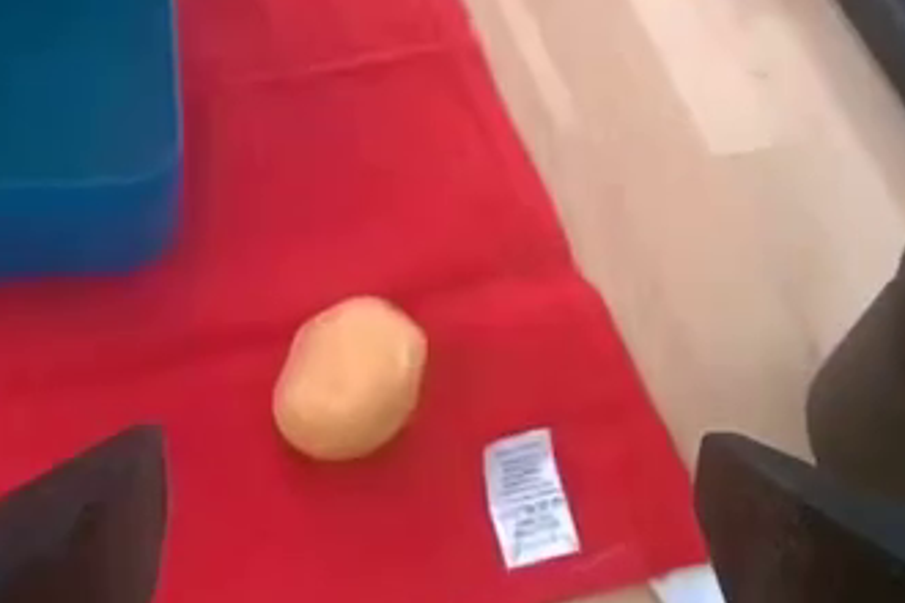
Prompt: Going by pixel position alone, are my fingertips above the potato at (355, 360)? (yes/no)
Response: No.

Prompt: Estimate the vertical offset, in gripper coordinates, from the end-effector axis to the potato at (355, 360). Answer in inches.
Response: 2 inches down.

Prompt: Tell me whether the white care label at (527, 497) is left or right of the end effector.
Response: Right.

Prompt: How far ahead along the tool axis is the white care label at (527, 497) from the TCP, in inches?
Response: 6 inches.

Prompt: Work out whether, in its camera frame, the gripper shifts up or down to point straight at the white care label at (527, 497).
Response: Down.

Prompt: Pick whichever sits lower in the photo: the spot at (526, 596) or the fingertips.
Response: The spot at (526, 596).

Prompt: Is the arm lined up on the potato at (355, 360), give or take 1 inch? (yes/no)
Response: No.

